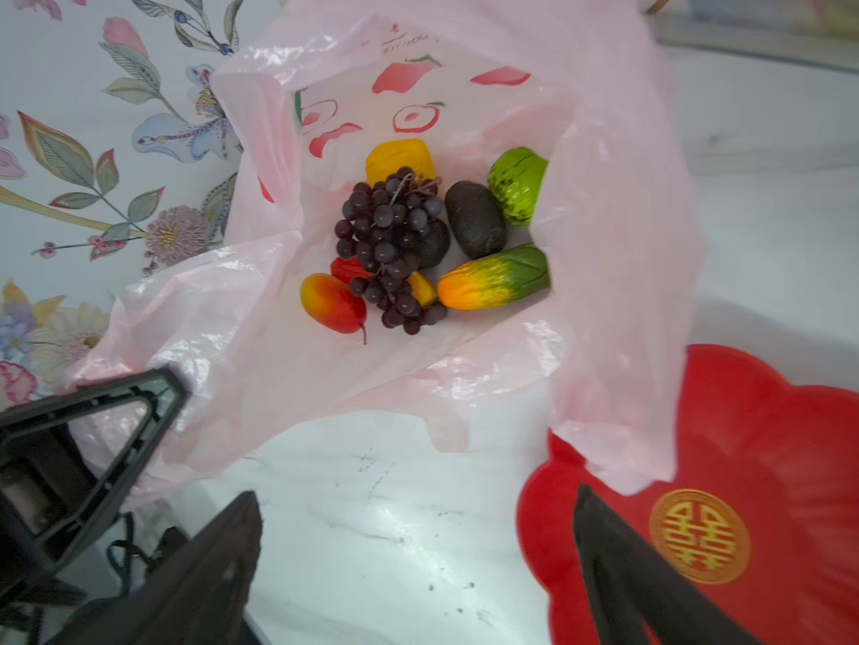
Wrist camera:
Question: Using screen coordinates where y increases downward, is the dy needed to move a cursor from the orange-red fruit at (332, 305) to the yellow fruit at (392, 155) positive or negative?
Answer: Negative.

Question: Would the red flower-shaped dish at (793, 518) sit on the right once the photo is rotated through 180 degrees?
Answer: No.

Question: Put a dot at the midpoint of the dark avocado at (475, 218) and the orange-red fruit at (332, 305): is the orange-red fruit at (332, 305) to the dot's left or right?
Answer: Left.

